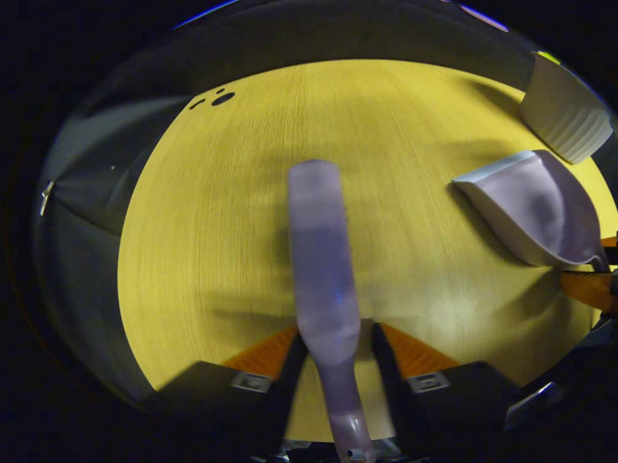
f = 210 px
- The point at [401, 300] is how far from the camera? Tell me briefly.
- Somewhere near 150 mm.
- How much is the distance from the pale lilac broom at [321, 257] to the yellow wooden table at [215, 225]? Tell me briefly.
- Close to 148 mm.
- What's the depth to the point at [171, 303]? Tell me briefly.
- The depth is 200 mm.
- how far apart the point at [206, 254] and the point at [215, 283]
Tell me briefly.
- roughly 37 mm
- Find out if the yellow wooden table at [215, 225] is farther than 500 mm from the camera
Write 1 for yes and 0 for no.
- 0
- Need to know the nearer one: the point at [234, 222] or the pale lilac broom at [321, 257]. Tell me briefly.
- That's the pale lilac broom at [321, 257].
- I want to know how far the point at [268, 350] is from the camera. Tell me briefly.
- I'd say 96 mm.
